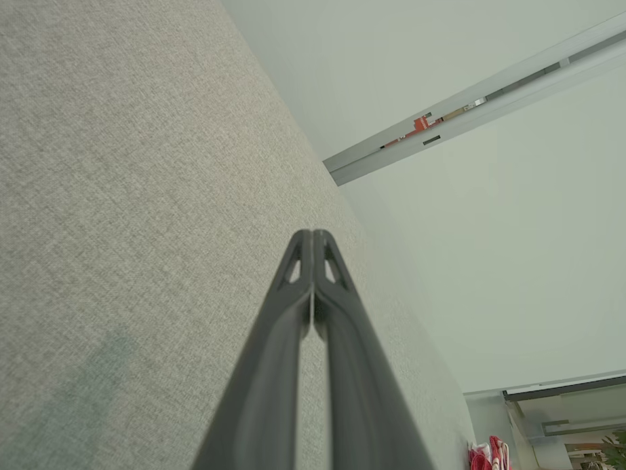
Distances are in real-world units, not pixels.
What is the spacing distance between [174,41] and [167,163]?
4.43 inches

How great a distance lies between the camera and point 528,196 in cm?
71.6

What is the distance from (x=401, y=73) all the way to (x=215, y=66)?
443 mm

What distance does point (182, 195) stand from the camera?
0.632ft

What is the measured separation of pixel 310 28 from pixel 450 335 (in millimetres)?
904

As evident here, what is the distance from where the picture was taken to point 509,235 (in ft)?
2.560

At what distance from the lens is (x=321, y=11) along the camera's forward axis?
0.559 meters

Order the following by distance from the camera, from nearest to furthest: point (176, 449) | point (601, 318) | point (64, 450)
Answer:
1. point (64, 450)
2. point (176, 449)
3. point (601, 318)

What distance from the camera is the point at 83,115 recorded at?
0.154 m

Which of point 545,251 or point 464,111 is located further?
point 545,251

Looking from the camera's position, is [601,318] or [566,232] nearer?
[566,232]

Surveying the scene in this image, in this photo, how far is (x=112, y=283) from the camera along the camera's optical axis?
0.145m

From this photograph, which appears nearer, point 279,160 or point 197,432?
point 197,432

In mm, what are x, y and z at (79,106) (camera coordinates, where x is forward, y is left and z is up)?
(155, 115, 63)

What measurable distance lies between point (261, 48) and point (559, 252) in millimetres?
810

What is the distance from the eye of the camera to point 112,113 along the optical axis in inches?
6.64

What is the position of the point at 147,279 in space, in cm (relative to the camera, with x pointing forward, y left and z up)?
(15.9, 8.0, -2.1)

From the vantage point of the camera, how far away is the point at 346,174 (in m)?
0.756

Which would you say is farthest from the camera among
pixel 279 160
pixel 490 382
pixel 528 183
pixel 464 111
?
pixel 490 382

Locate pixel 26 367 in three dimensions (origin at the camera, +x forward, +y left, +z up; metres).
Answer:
(0.113, 0.102, -0.047)

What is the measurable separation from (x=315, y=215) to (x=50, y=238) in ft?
0.766

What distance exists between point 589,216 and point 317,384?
2.578ft

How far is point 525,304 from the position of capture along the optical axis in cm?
90.3
